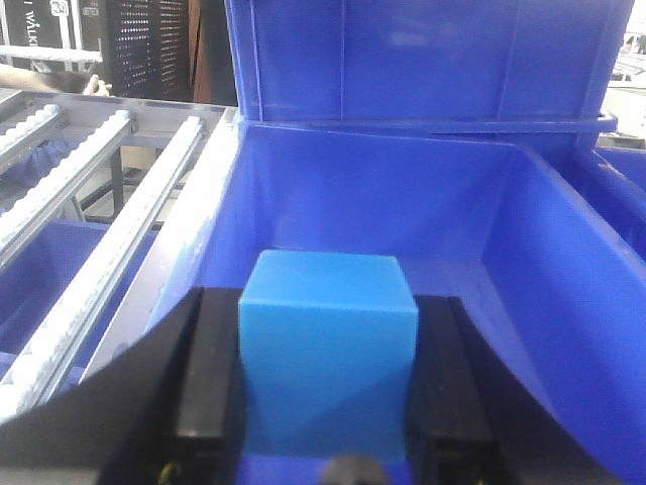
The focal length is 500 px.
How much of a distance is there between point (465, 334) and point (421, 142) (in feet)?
1.741

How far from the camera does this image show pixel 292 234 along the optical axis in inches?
25.79

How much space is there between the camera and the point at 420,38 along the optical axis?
577 millimetres

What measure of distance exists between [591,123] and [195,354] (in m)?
0.657

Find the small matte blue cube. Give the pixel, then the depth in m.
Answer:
(328, 349), 0.097 m

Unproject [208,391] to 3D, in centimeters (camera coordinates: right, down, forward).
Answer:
(-1.7, 2.9, 8.5)

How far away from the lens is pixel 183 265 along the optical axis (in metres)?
0.349

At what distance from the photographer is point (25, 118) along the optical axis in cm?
104.5

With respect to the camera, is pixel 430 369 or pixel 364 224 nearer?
pixel 430 369

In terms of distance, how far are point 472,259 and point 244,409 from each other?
623 mm

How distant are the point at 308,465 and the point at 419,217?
398 millimetres

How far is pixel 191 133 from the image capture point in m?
1.033

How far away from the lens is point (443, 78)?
23.59 inches

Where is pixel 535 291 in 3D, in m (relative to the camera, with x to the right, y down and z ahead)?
(0.237, 0.075, 0.531)

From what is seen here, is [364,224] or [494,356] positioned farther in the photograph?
[364,224]

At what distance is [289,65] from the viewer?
58.8 centimetres

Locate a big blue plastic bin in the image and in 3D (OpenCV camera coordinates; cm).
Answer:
(545, 263), at (23.9, 4.4, 51.3)

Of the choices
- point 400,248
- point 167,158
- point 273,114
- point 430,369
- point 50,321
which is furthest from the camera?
point 167,158

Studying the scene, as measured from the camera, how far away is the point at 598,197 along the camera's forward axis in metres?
0.576
